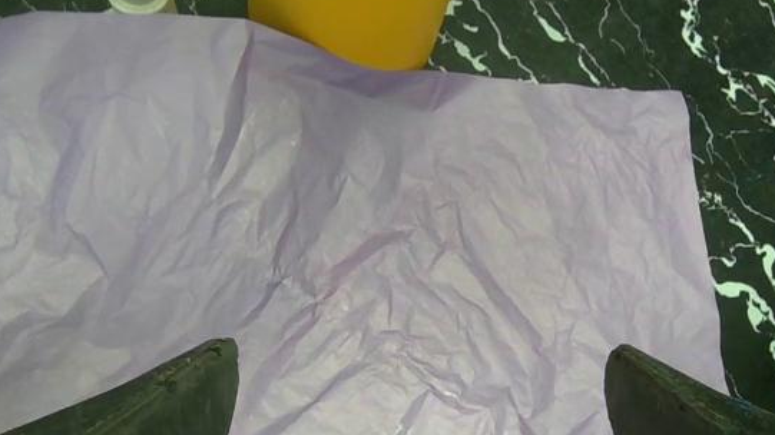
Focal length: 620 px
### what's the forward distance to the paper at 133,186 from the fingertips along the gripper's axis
162 mm

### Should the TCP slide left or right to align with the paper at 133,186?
Left

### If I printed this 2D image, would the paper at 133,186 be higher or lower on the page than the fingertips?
Higher

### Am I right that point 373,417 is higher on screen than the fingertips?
No

